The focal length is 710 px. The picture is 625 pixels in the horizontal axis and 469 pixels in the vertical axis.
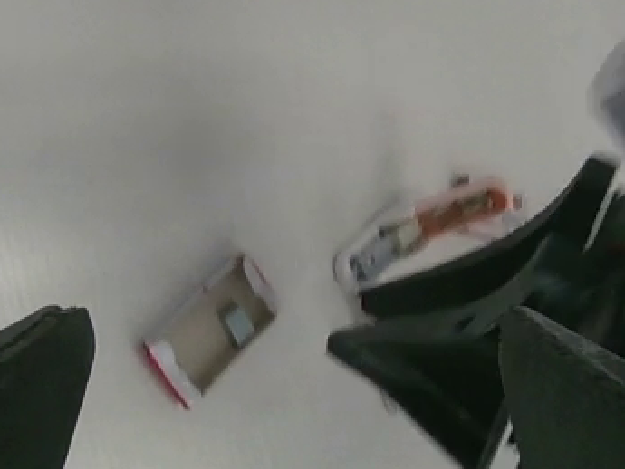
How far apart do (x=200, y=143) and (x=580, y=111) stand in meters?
0.388

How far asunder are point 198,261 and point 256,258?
0.120 ft

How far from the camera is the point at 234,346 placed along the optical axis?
36.3 centimetres

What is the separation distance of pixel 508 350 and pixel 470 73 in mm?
409

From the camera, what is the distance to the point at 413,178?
0.469 m

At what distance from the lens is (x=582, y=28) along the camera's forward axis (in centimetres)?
63.3

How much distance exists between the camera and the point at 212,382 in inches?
13.81

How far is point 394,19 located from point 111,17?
0.205 metres

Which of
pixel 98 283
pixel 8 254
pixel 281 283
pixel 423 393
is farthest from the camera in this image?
pixel 281 283

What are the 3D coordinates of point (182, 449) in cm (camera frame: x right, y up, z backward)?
(-6.3, -10.4, -34.2)

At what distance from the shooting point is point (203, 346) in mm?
351

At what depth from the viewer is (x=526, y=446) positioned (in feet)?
0.430

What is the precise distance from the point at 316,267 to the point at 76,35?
6.99 inches

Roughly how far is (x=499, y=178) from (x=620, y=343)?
34.0cm

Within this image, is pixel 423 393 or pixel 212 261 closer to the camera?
pixel 423 393

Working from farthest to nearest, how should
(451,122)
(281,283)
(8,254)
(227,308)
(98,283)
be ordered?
(451,122), (281,283), (227,308), (98,283), (8,254)

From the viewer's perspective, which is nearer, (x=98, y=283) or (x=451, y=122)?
(x=98, y=283)

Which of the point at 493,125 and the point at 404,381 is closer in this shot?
the point at 404,381

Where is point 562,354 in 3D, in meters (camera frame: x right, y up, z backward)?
(0.039, -0.019, -0.113)

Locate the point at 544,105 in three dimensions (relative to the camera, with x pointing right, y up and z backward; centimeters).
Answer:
(18.8, 10.5, -58.1)

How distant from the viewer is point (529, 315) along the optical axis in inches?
5.27

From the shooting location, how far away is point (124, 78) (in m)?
0.339

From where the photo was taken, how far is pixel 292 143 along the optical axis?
0.404m
